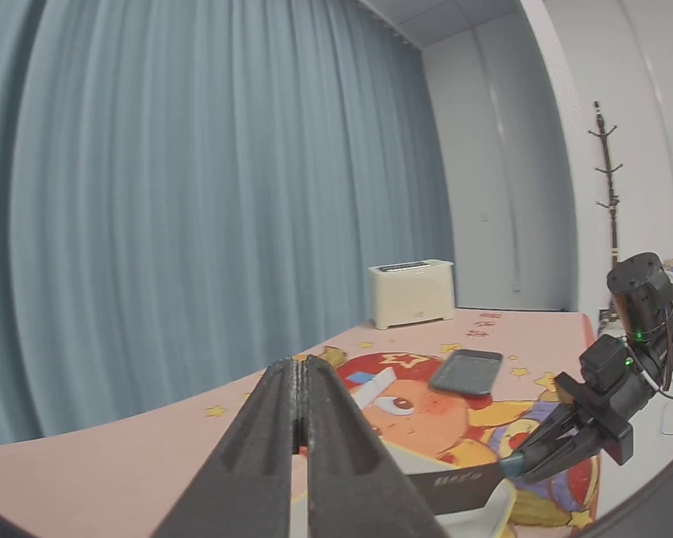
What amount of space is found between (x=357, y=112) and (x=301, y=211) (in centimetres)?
83.6

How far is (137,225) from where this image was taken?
781 millimetres

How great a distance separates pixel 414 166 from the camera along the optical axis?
220.6cm

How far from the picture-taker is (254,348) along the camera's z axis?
115.5cm

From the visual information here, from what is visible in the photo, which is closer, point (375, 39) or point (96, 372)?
point (96, 372)

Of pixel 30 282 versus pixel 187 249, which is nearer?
pixel 30 282

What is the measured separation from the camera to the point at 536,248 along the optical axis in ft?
7.342

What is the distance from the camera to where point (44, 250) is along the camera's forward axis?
571 mm

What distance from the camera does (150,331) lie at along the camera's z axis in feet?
2.732

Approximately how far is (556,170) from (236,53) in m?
2.427

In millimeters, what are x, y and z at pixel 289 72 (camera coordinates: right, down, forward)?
(-212, -988, 1237)

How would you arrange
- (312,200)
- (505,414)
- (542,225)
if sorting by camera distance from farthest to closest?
1. (542,225)
2. (312,200)
3. (505,414)

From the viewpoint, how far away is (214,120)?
3.147 feet

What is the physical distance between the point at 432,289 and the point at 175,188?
34.54 inches

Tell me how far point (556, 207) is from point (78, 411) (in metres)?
3.033

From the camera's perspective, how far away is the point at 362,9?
1.771 meters

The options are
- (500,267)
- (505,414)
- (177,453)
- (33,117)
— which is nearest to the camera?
(177,453)

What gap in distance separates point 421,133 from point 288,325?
2006 millimetres

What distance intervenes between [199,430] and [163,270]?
638mm

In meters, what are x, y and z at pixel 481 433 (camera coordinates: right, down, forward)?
(0.196, 0.225, 0.363)

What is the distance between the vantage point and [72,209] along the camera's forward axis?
2.040 ft

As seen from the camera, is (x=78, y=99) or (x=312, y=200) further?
(x=312, y=200)

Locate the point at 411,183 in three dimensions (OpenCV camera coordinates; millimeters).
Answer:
(586, -637, 2148)
